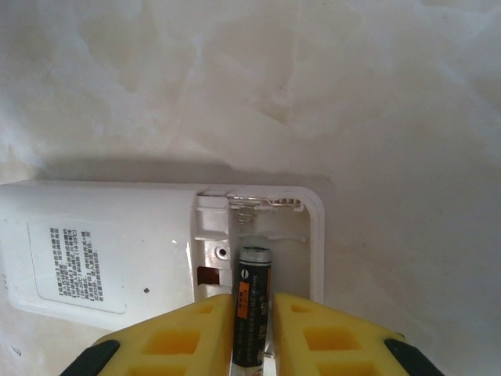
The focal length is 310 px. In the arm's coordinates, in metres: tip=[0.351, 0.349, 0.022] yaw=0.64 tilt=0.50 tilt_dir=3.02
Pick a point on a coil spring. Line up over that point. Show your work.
Coil spring: pixel (247, 211)
Spot straight below the gripper: (252, 307)
Gap right in the image: about -0.004 m
Gap up in the image: about 0.028 m
Image right, in the arm's axes = (cos(yaw), sin(yaw)) = (cos(0.64), sin(0.64)) = (0.802, 0.597)
Image up, in the arm's axes = (-sin(yaw), cos(yaw)) = (-0.597, 0.802)
Move = gap right * image right + gap up * image up = -0.004 * (0.802, 0.597) + 0.028 * (-0.597, 0.802) = (-0.020, 0.020) m
Goal = tip + move = (0.351, 0.349) + (-0.020, 0.020) = (0.331, 0.369) m
Length of the move = sqrt((-0.020)^2 + 0.020^2) = 0.028 m
Lined up to begin with (within 0.02 m)? 0.028 >= 0.02, so no
